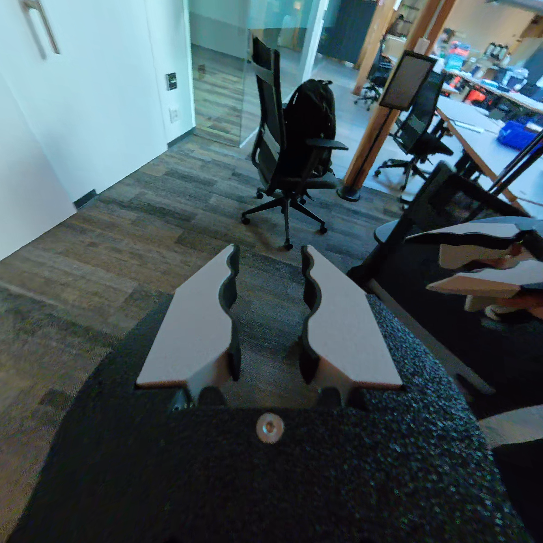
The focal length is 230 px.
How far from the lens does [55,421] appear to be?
2.761 feet

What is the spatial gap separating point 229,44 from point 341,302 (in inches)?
109.10

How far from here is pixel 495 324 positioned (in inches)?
18.58

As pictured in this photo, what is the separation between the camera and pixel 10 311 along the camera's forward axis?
1052 millimetres

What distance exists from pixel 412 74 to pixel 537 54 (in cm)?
622.3

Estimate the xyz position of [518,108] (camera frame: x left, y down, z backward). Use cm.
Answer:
(-410.9, -270.4, -378.5)

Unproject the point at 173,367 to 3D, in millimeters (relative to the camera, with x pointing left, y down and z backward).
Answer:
(29, 28, -66)

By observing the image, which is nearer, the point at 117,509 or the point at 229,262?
the point at 117,509

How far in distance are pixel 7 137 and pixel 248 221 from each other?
1277mm

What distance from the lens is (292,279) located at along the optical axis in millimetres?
1484

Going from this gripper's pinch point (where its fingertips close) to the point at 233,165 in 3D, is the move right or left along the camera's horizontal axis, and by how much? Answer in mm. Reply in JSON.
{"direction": "left", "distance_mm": 383}

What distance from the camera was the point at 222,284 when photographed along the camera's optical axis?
0.331 feet

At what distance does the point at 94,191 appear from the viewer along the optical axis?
5.276ft

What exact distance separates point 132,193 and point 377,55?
588.1 cm

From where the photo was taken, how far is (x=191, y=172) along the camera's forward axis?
2088 millimetres

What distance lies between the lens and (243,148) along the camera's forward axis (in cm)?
260.2

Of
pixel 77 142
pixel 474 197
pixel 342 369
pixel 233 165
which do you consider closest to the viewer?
pixel 342 369

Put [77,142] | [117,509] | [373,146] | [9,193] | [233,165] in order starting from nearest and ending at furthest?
[117,509] < [9,193] < [77,142] < [373,146] < [233,165]

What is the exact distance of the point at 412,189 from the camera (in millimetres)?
2682

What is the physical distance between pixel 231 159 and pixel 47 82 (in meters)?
1.436

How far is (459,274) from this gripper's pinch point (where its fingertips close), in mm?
182

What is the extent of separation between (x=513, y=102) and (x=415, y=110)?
3.313 meters

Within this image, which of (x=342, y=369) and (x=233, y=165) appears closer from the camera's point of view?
(x=342, y=369)

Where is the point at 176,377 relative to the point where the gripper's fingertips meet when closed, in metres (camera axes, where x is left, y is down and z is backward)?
(0.027, 0.044, 0.089)

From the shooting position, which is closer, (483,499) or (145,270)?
(483,499)

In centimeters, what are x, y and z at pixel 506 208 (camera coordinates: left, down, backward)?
(-37.6, -10.0, -36.5)

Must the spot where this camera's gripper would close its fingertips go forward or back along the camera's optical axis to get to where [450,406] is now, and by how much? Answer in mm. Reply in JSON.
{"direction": "back", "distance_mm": 95}
